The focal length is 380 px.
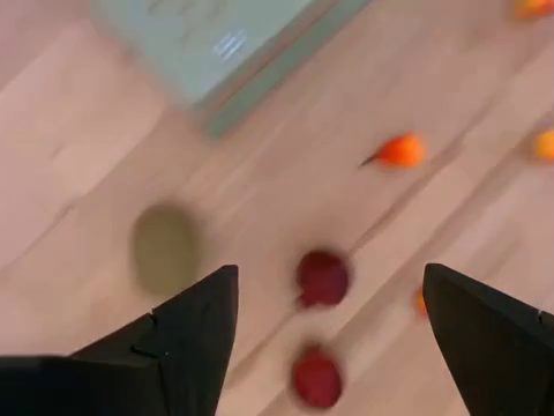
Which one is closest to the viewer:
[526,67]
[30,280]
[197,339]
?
[197,339]

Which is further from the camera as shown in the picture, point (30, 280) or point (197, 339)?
point (30, 280)

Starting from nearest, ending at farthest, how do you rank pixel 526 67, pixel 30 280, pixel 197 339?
pixel 197 339 < pixel 30 280 < pixel 526 67

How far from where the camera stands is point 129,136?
0.300m

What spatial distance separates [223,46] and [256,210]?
17.7 cm

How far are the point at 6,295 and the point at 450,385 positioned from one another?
0.402 meters

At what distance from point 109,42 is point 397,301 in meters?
0.325

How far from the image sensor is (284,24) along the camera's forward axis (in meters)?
0.157

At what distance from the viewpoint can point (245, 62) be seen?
159 mm

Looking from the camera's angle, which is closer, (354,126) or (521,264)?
(354,126)

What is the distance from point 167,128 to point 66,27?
0.337 feet

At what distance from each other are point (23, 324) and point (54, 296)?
0.107ft

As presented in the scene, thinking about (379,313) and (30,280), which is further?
(379,313)

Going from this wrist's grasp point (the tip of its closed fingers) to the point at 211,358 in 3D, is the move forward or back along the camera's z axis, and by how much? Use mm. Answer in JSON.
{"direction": "back", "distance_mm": 26}

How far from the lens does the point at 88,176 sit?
30.0 cm

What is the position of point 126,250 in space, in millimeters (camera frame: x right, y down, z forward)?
(-122, 34, 309)

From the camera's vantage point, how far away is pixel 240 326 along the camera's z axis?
12.81 inches

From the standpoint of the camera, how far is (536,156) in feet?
1.127

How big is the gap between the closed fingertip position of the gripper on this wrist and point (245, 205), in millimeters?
213

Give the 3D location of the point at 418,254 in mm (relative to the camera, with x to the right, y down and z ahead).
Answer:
(131, 43, 338)

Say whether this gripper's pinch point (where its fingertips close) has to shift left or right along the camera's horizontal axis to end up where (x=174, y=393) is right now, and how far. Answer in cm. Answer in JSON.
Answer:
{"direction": "left", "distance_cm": 3.3}

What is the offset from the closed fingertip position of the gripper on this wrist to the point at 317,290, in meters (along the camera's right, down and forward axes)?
(0.017, 0.044, 0.182)

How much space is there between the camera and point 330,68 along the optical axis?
0.314 m

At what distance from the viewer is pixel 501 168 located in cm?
34.0

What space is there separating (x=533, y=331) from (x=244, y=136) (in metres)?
0.270

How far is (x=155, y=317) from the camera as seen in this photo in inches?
2.90

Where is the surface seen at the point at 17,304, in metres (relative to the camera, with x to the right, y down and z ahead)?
(-0.204, 0.076, 0.303)
